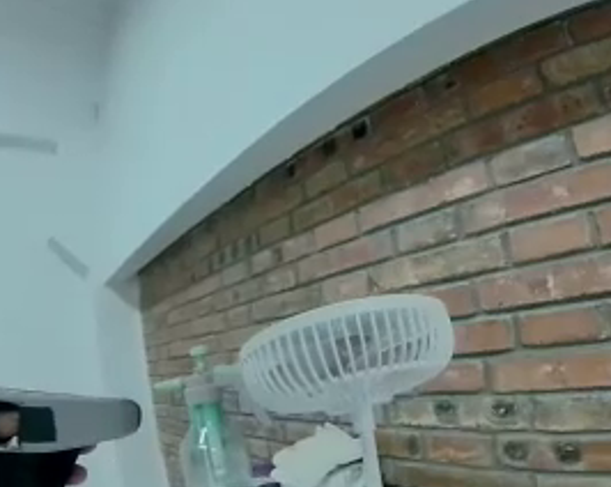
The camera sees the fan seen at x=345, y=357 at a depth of 0.17 m.
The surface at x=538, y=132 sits 0.44 m from the camera.
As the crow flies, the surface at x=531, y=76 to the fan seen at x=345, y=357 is 0.52 m.
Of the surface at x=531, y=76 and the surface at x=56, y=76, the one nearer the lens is the surface at x=531, y=76.
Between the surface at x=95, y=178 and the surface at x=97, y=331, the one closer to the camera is the surface at x=97, y=331.
